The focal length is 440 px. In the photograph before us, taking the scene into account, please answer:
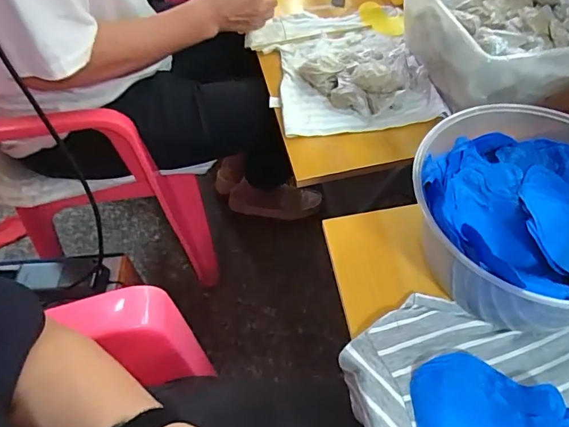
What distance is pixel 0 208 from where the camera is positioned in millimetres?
1278

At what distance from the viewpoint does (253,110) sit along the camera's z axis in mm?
698

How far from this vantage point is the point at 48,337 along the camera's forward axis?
0.36 meters

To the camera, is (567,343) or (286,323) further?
(286,323)

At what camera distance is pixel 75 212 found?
1229mm

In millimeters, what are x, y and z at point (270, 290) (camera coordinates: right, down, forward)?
(-23, 173, 1045)

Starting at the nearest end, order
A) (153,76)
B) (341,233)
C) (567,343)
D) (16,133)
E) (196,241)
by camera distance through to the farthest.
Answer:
1. (567,343)
2. (341,233)
3. (16,133)
4. (153,76)
5. (196,241)

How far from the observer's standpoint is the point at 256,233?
111.1 cm

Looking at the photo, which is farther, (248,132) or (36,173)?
(36,173)

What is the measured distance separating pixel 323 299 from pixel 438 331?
25.33 inches

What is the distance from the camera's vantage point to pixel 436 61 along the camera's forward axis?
2.077 feet

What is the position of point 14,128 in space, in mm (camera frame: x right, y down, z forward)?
(-356, -119, 654)

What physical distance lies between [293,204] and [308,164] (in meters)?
0.56

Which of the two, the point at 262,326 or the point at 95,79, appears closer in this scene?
the point at 95,79

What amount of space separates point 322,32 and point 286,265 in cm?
54.7

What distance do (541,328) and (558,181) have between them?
0.516 ft

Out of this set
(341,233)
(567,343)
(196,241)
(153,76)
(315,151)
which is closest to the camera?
(567,343)

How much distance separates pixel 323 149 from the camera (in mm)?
598

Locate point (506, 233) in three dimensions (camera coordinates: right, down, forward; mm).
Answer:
(212, 20, 391)

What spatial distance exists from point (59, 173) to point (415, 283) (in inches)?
24.80

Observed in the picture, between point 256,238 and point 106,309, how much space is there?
635 mm

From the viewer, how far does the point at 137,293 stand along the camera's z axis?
0.49 metres

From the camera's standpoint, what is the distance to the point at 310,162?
581mm
